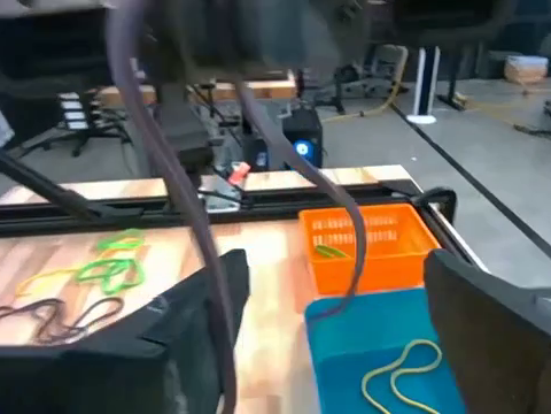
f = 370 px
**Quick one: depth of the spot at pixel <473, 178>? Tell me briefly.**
The depth of the spot at pixel <473, 178> is 256.3cm.

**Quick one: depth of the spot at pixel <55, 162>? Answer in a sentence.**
The spot at pixel <55, 162> appears at a camera distance of 305.5cm.

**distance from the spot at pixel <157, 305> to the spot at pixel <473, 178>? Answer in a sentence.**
The Euclidean distance from the spot at pixel <157, 305> to the spot at pixel <473, 178> measures 288.8cm.

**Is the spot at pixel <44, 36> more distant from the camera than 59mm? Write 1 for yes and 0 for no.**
1

